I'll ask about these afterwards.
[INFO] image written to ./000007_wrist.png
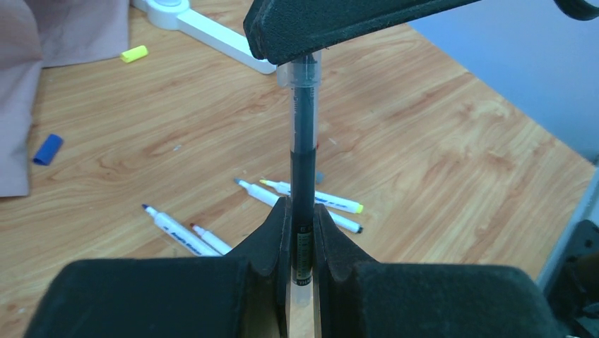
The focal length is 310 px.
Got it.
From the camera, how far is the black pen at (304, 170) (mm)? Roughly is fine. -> 114 mm
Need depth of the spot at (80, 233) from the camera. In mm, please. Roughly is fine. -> 253 mm
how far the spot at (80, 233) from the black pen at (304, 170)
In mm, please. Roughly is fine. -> 240 mm
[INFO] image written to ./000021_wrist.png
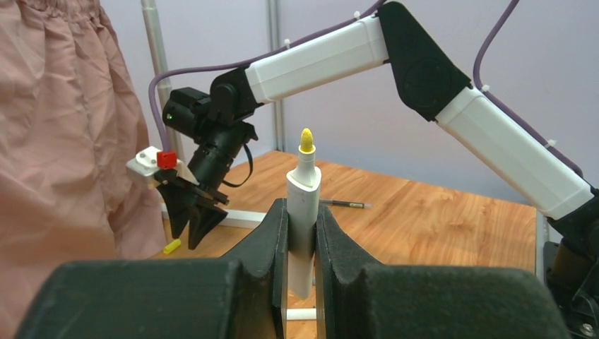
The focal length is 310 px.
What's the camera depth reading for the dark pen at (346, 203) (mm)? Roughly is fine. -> 640 mm
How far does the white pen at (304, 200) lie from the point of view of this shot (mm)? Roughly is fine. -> 108 mm
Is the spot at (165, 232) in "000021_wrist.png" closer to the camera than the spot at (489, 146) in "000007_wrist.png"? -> no
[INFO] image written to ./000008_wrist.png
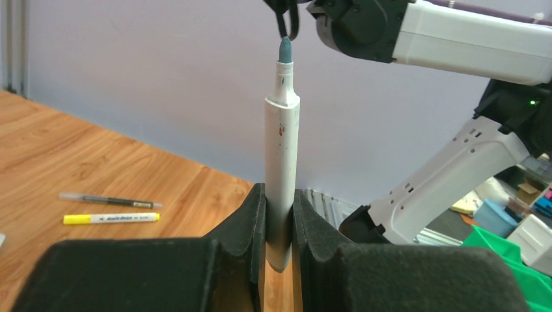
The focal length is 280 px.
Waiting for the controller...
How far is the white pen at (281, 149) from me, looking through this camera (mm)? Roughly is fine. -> 101 mm
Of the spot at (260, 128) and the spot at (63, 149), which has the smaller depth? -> the spot at (63, 149)
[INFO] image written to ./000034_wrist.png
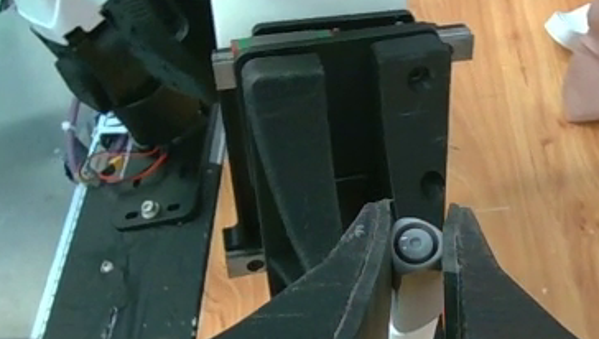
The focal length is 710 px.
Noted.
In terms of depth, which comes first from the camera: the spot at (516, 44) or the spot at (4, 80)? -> the spot at (516, 44)
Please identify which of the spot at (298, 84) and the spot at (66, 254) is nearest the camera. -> the spot at (298, 84)
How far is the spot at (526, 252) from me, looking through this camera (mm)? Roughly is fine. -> 445 mm
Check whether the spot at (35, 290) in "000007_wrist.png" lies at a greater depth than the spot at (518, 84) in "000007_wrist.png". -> no
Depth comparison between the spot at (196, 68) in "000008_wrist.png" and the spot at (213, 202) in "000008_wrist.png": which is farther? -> the spot at (196, 68) in "000008_wrist.png"
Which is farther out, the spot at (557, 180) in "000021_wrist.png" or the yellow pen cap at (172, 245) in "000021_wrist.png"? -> the yellow pen cap at (172, 245) in "000021_wrist.png"
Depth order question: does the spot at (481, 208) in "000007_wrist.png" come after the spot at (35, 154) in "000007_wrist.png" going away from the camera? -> yes
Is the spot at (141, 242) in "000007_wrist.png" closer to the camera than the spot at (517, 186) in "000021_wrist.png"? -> yes
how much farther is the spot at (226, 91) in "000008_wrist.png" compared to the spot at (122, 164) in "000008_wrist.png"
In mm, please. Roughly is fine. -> 109 mm
